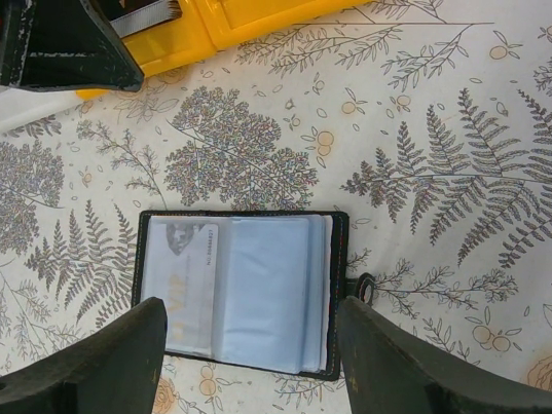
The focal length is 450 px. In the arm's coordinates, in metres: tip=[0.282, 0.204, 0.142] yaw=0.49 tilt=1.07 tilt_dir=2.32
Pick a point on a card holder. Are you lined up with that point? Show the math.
Card holder: at (247, 317)
Spot straight below the gripper: (347, 309)
Offset right in the picture: about -0.063 m
Offset up in the picture: about -0.005 m
Picture right, in the arm's axes = (cos(yaw), sin(yaw)) = (cos(0.49), sin(0.49)) = (0.882, 0.471)
Picture up, in the arm's axes = (-sin(yaw), cos(yaw)) = (-0.471, 0.882)
Move = offset right * picture right + offset up * picture up = -0.063 * (0.882, 0.471) + (-0.005) * (-0.471, 0.882) = (-0.053, -0.034) m
New position = tip + move = (0.282, 0.204) + (-0.053, -0.034) = (0.229, 0.170) m
Distance to move = sqrt((-0.053)^2 + (-0.034)^2) = 0.063 m
Lined up (within 0.02 m)? 0.063 >= 0.02, so no
